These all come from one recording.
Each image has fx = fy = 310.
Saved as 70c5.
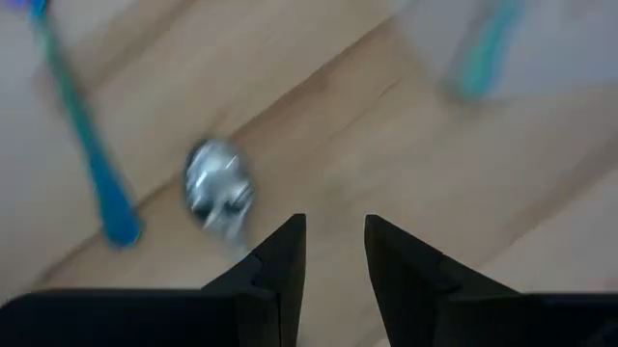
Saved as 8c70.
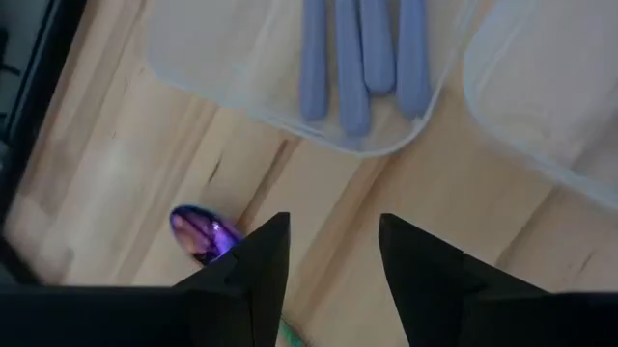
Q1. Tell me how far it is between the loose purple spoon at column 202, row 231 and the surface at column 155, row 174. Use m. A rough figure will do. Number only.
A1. 0.07

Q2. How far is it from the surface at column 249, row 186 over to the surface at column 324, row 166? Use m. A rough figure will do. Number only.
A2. 0.06

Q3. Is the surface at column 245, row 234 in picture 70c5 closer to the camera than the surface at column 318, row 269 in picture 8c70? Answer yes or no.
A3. yes

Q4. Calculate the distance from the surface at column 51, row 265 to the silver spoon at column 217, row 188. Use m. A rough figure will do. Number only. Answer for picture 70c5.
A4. 0.10

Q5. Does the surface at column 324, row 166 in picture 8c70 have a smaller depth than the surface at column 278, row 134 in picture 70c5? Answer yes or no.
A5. no

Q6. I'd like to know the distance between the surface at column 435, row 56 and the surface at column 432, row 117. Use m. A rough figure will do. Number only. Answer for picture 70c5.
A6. 0.03

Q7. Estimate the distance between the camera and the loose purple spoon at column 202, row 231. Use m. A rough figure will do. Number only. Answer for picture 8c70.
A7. 0.22

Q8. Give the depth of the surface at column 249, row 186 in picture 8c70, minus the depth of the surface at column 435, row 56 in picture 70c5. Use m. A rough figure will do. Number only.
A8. 0.05

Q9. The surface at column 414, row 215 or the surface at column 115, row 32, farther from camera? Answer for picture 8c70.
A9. surface at column 115, row 32

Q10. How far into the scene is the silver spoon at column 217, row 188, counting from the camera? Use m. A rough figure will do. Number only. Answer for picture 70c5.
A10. 0.17

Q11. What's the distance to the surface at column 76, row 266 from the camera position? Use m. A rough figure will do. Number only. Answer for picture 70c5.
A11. 0.17

